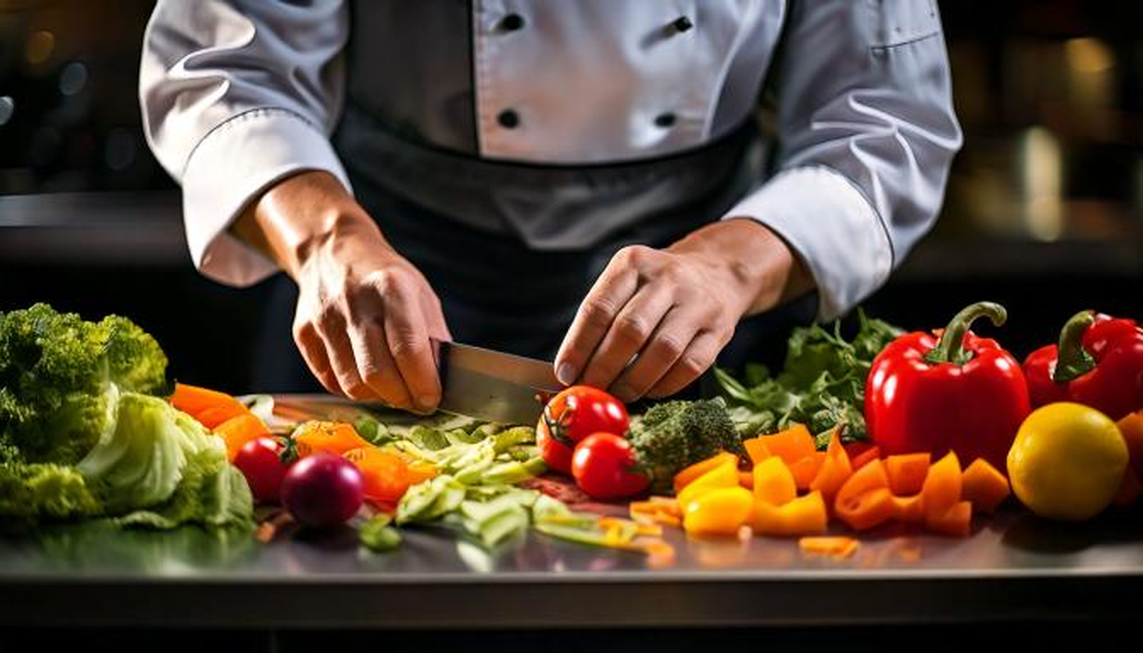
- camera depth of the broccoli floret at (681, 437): 4.4 ft
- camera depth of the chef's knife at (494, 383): 4.8 ft
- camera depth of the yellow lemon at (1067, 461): 4.2 ft
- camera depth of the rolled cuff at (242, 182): 5.1 ft
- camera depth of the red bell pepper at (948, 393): 4.5 ft
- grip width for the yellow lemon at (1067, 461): 0.2 ft
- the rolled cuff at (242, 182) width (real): 0.4 ft
